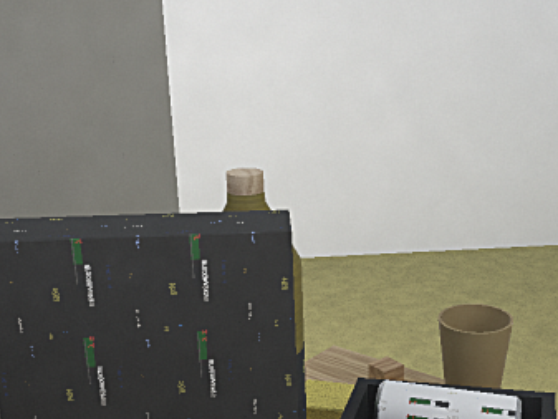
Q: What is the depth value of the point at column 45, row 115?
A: about 107.2 cm
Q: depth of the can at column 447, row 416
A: about 73.5 cm
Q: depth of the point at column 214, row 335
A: about 62.9 cm
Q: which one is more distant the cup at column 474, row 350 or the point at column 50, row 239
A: the cup at column 474, row 350
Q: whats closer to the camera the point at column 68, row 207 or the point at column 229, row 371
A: the point at column 229, row 371
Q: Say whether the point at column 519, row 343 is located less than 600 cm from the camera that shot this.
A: yes
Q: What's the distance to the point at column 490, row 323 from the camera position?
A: about 93.0 cm
